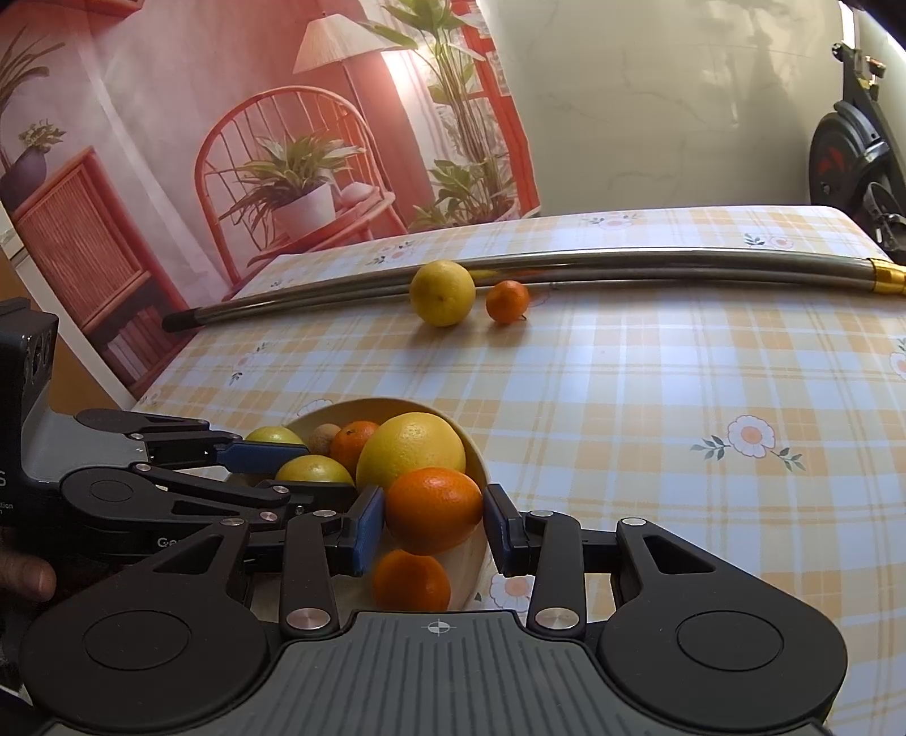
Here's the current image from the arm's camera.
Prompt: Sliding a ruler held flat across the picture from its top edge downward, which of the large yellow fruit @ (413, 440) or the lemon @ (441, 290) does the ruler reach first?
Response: the lemon

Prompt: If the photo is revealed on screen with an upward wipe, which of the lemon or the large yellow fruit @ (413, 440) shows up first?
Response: the large yellow fruit

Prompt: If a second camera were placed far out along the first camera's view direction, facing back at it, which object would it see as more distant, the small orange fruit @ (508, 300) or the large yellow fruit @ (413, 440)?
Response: the large yellow fruit

